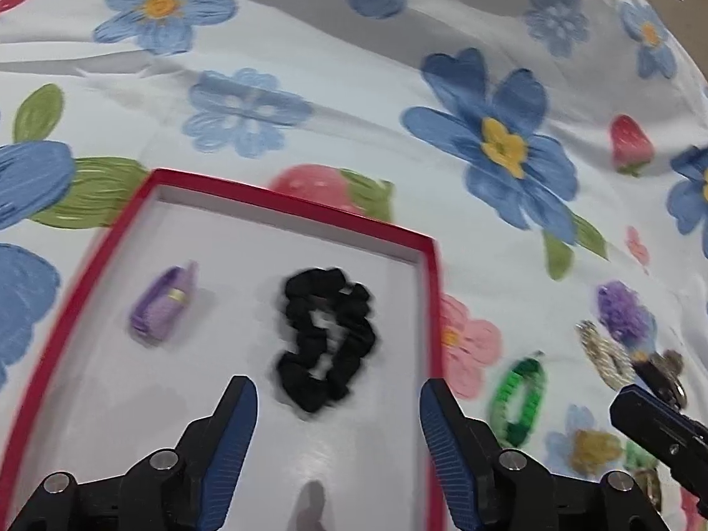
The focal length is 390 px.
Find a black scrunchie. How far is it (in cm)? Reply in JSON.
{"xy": [312, 290], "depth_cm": 23.5}
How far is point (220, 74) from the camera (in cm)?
30.3
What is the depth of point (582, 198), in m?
0.468
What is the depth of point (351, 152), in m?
0.322
